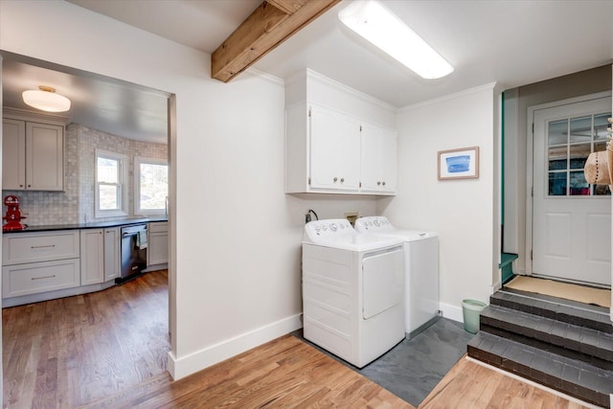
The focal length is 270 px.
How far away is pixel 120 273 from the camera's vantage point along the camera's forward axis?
4.19 meters

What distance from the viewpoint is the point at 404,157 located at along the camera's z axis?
3.39 m

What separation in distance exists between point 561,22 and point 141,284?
5449mm

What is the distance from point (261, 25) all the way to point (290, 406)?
234 centimetres

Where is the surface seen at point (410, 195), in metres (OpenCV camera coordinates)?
(1.27, -0.11, 3.35)

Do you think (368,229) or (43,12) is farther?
(368,229)

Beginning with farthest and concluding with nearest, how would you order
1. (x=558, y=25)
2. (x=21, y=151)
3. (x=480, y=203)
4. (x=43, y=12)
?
(x=21, y=151), (x=480, y=203), (x=558, y=25), (x=43, y=12)

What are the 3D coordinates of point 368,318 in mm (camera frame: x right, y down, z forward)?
(478, 882, 2121)

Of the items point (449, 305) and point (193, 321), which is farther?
point (449, 305)

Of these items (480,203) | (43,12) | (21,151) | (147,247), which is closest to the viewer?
(43,12)

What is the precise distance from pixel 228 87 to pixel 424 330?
2880mm

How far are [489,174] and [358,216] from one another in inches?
56.2

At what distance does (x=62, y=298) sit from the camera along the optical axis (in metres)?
3.63

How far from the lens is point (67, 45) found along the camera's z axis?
62.6 inches

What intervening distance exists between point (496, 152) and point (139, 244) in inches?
205

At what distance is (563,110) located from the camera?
299cm

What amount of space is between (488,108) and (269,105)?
2144 mm

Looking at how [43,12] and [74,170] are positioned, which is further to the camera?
[74,170]

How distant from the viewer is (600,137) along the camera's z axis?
9.17ft

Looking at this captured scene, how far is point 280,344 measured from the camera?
8.07ft

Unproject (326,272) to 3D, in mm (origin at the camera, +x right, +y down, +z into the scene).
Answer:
(167, 579, 2334)

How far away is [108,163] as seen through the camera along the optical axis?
4801 mm

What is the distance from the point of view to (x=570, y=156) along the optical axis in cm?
296
